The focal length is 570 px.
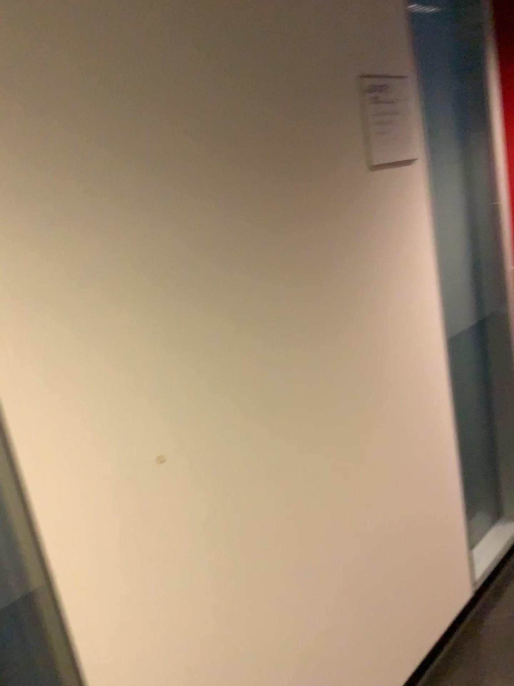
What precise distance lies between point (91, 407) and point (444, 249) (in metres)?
1.29

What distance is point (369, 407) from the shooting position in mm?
1428

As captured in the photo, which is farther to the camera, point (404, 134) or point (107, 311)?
point (404, 134)

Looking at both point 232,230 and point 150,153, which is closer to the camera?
point 150,153

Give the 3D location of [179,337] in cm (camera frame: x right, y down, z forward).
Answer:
(-14, 0, 102)

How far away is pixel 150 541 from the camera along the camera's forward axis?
1.00 meters

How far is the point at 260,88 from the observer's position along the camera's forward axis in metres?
1.13

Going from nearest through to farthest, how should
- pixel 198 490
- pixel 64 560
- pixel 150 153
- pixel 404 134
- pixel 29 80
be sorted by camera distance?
1. pixel 29 80
2. pixel 64 560
3. pixel 150 153
4. pixel 198 490
5. pixel 404 134

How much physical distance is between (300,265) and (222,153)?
0.30 m

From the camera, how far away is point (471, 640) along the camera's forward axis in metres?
1.82

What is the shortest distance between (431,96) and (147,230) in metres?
1.06

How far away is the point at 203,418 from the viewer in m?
1.07

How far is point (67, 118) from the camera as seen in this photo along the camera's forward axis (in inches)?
34.2

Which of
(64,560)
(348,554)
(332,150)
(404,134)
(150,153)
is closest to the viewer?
(64,560)

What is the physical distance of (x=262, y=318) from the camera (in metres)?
1.16

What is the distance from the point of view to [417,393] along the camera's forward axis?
1583 millimetres

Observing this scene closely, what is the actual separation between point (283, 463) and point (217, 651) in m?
0.38

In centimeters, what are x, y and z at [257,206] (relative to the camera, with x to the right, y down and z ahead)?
(0, -26, 114)

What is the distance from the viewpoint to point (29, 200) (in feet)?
2.73

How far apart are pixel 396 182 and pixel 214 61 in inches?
24.4

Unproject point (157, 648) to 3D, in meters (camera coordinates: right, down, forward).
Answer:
(-0.17, 0.56, 1.02)

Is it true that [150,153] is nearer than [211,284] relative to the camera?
Yes

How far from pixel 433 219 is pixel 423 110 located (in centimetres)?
31
